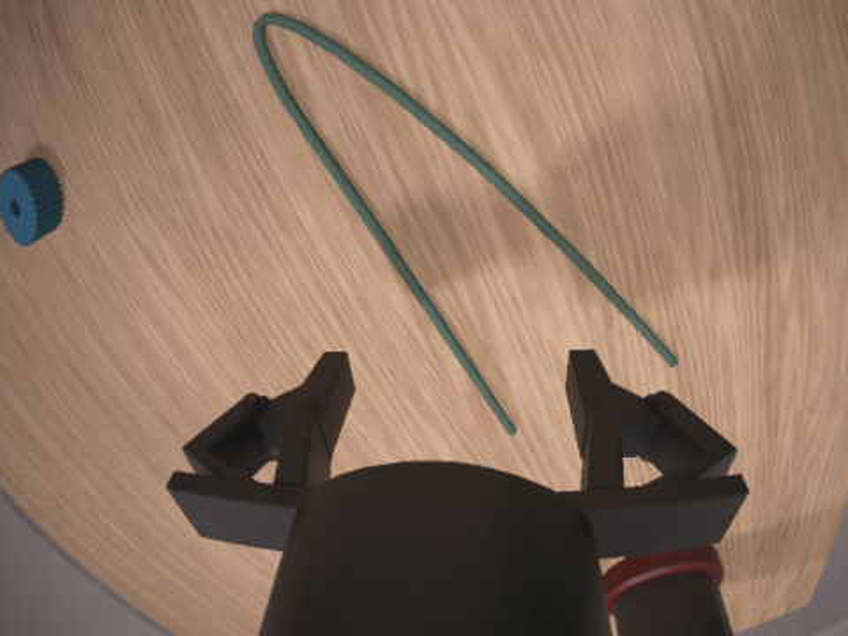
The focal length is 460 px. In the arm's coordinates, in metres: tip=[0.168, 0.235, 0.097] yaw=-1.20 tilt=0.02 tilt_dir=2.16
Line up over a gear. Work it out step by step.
Gear: pixel (34, 200)
Spot straight below the gripper: (466, 302)
Offset right in the picture ~ -0.192 m
Offset up in the picture ~ 0.065 m
Picture right, in the arm's axes = (cos(yaw), sin(yaw)) = (cos(-1.20), sin(-1.20)) = (0.362, -0.932)
Picture up, in the arm's axes = (-sin(yaw), cos(yaw)) = (0.932, 0.362)
Move = offset right * picture right + offset up * picture up = -0.192 * (0.362, -0.932) + 0.065 * (0.932, 0.362) = (-0.009, 0.202) m
Goal = tip + move = (0.168, 0.235) + (-0.009, 0.202) = (0.159, 0.437) m
Length of the move = sqrt((-0.009)**2 + 0.202**2) = 0.202 m
Already lined up (within 0.02 m)? 0.202 >= 0.02, so no
